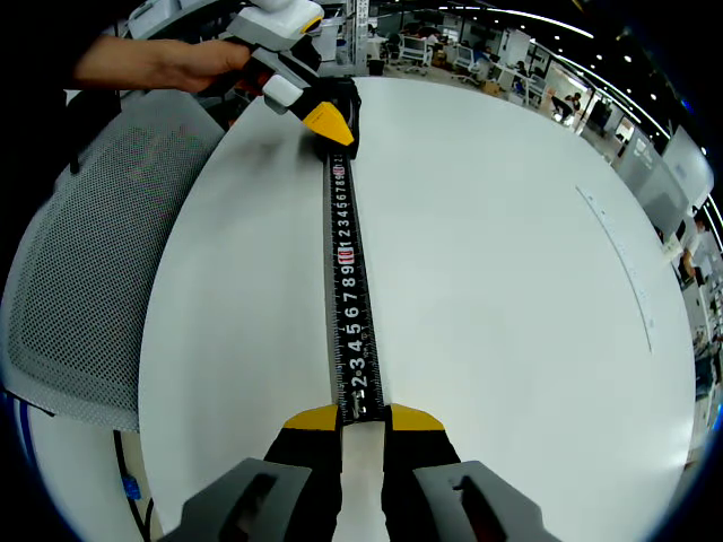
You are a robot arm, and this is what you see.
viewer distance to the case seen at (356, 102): 0.20 m
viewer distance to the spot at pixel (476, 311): 0.15 m
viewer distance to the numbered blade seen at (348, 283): 0.15 m
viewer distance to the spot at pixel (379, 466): 0.11 m
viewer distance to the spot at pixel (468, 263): 0.17 m
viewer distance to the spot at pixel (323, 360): 0.14 m
